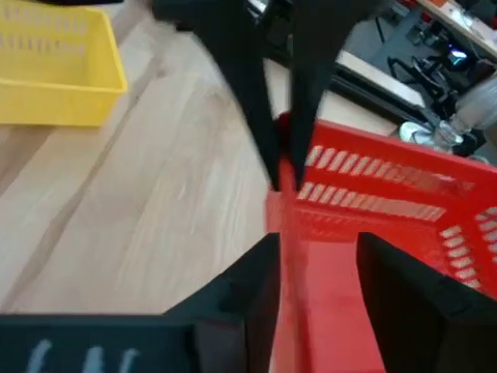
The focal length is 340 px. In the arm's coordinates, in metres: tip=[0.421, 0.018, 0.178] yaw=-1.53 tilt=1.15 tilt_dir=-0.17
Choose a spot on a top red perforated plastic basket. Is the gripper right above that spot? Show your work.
Top red perforated plastic basket: at (399, 191)
Going straight down, the gripper lands: below the image
Gap right in the image ≈ 0.091 m
Gap up in the image ≈ 0.092 m
Image right, in the arm's axes = (cos(yaw), sin(yaw)) = (cos(-1.53), sin(-1.53)) = (0.041, -0.999)
Image up, in the arm's axes = (-sin(yaw), cos(yaw)) = (0.999, 0.041)
Move = gap right × image right + gap up × image up = 0.091 × (0.041, -0.999) + 0.092 × (0.999, 0.041) = (0.096, -0.087) m
New position = tip + move = (0.421, 0.018) + (0.096, -0.087) = (0.517, -0.069) m
Length of the move = √(0.096² + (-0.087)²) = 0.130 m
Lined up (within 0.02 m)? 0.130 ≥ 0.02, so no
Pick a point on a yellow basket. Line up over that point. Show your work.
Yellow basket: at (39, 72)
Going straight down, the gripper lands: below the image
Gap right in the image ≈ -0.193 m
Gap up in the image ≈ 0.237 m
Image right, in the arm's axes = (cos(yaw), sin(yaw)) = (cos(-1.53), sin(-1.53)) = (0.041, -0.999)
Image up, in the arm's axes = (-sin(yaw), cos(yaw)) = (0.999, 0.041)
Move = gap right × image right + gap up × image up = -0.193 × (0.041, -0.999) + 0.237 × (0.999, 0.041) = (0.229, 0.203) m
New position = tip + move = (0.421, 0.018) + (0.229, 0.203) = (0.650, 0.221) m
Length of the move = √(0.229² + 0.203²) = 0.306 m
Lined up before moving (within 0.02 m)? 0.306 ≥ 0.02, so no
